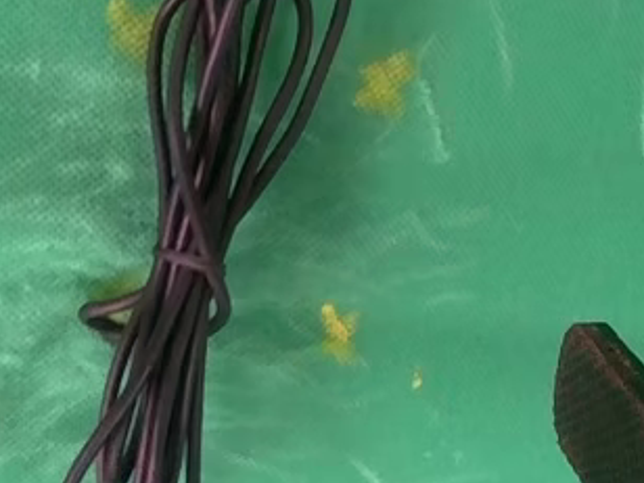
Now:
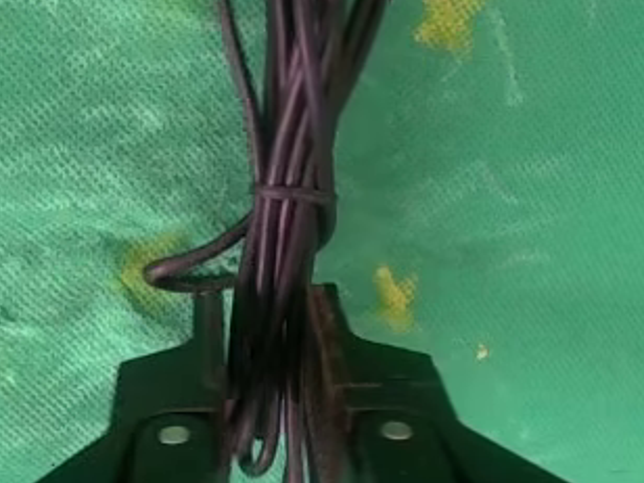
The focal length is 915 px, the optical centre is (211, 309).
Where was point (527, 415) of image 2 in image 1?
[459, 438]
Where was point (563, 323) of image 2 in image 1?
[489, 355]
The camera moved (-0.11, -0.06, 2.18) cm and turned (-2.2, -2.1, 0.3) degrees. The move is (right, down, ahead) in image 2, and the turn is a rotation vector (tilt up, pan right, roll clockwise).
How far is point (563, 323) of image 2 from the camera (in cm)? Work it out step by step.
Match in image 1: (489, 355)
Lens distortion: small
Corrected for the turn = (489, 355) rotated by (2.2, 2.1, -0.3) degrees = (526, 319)
Disparity in x = 526 - 563 = -37 px
Pixels from centre = 526 - 211 = 315 px
Depth = (focal length * move right - pixels from centre * move ahead) / disparity = (915 * (-0.11) - 315 * 2.18) / (-37) = (-100.65 - 686.7) / (-37) = -787.35 / (-37) = 21.3 cm
